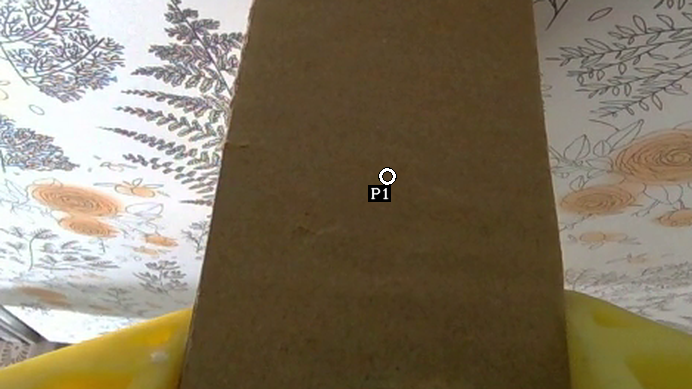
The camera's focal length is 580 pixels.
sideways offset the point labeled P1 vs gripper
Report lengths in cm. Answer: right 0.2
